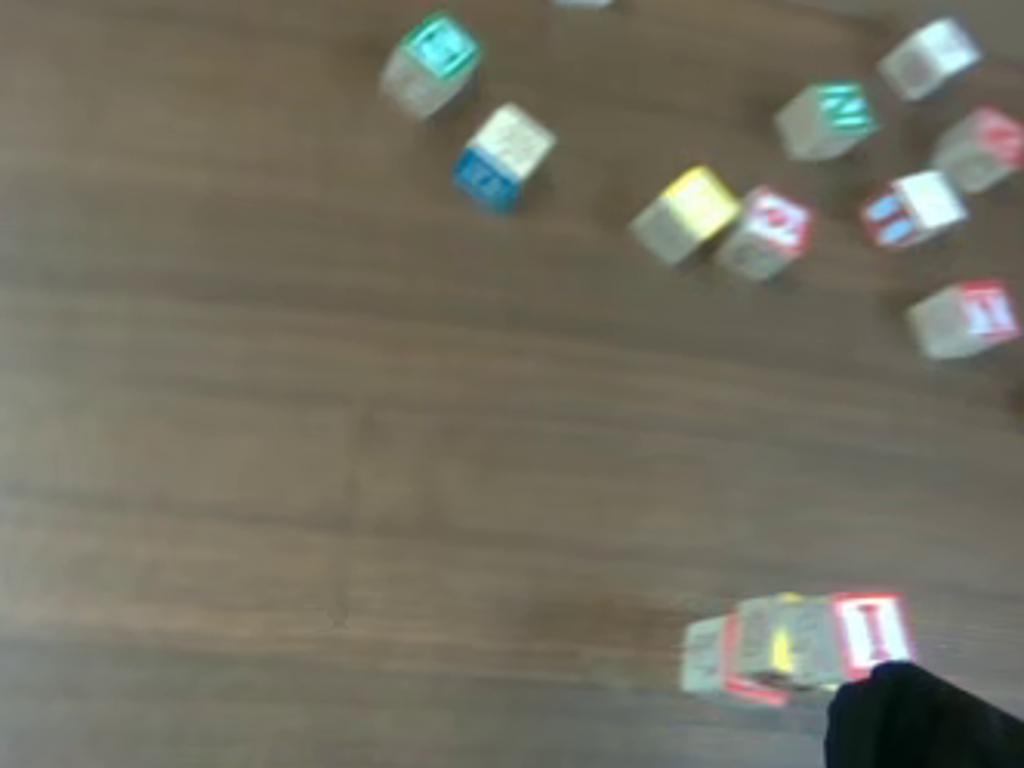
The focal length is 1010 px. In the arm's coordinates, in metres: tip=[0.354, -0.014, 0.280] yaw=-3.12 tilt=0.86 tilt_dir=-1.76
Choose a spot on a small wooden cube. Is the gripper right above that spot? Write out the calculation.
Small wooden cube: at (692, 208)
Spot straight below the gripper: (181, 743)
Error right in the picture ≈ 0.216 m
Error up in the picture ≈ 0.238 m
Picture right, in the arm's axes = (cos(yaw), sin(yaw)) = (cos(-3.12), sin(-3.12)) = (-1.000, -0.022)
Picture up, in the arm's axes = (-sin(yaw), cos(yaw)) = (0.022, -1.000)
Move = error right · picture right + error up · picture up = 0.216 · (-1.000, -0.022) + 0.238 · (0.022, -1.000) = (-0.211, -0.243) m
Target = tip + move = (0.354, -0.014) + (-0.211, -0.243) = (0.143, -0.257) m
Length of the move = √((-0.211)² + (-0.243)²) = 0.322 m
Lined up (within 0.02 m)? 0.322 ≥ 0.02, so no
